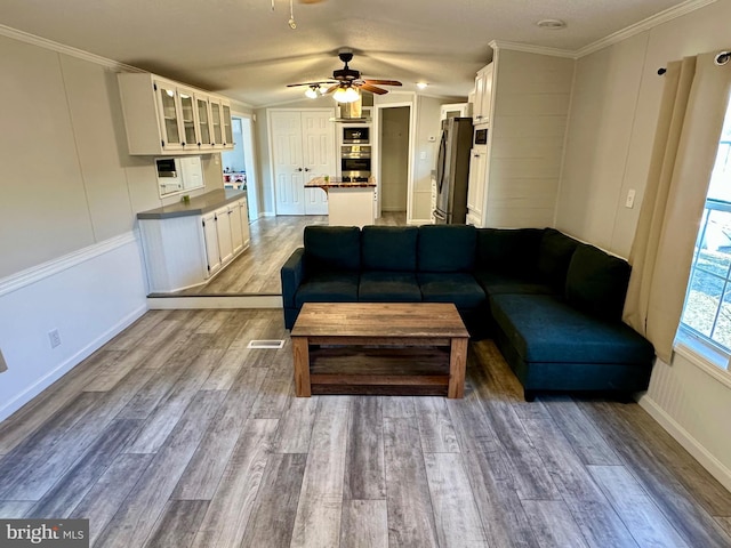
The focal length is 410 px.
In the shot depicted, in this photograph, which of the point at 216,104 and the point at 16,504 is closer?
the point at 16,504

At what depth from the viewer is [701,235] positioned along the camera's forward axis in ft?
7.49

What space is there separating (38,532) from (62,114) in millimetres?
2739

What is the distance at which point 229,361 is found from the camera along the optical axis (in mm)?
3182

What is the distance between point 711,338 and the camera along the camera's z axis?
7.30 feet

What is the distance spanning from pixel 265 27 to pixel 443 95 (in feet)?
15.3

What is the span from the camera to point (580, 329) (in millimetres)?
2609

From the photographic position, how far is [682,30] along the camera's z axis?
235cm

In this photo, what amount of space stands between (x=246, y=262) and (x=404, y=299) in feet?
9.32

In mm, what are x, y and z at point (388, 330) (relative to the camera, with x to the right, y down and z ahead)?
(149, 360, 2604)

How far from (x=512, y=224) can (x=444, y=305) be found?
1542 millimetres

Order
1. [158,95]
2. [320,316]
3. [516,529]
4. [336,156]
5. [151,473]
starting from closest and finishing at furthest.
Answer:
[516,529], [151,473], [320,316], [158,95], [336,156]

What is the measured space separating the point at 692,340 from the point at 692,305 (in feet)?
0.72

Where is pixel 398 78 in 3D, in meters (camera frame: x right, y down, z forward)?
(0.48, -2.90, 6.05)

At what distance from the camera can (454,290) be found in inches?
133

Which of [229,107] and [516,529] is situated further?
[229,107]

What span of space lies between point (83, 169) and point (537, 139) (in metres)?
3.92

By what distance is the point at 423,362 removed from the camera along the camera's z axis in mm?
3004

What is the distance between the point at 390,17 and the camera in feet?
10.3

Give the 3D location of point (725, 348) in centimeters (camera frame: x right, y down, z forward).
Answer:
(186, 39, 212)

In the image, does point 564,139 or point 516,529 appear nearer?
point 516,529

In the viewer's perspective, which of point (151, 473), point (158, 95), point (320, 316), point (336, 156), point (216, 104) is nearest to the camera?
point (151, 473)

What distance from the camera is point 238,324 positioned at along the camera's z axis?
3.83m
